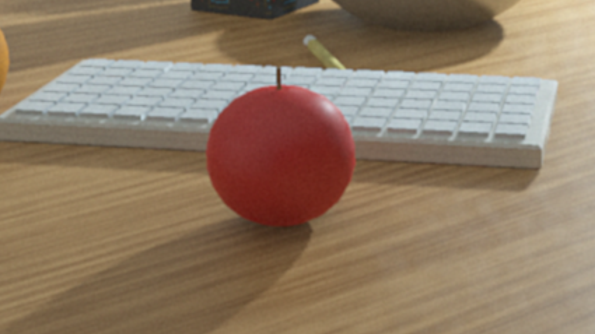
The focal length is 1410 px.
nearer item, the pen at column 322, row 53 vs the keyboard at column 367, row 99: The keyboard.
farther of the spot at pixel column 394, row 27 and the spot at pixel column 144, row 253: The spot at pixel column 394, row 27.
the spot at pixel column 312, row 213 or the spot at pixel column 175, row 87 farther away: The spot at pixel column 175, row 87.
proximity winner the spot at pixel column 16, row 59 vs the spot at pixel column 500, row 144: The spot at pixel column 500, row 144.
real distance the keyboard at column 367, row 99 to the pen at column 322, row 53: 13.6cm.
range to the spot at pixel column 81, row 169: 74.5cm.
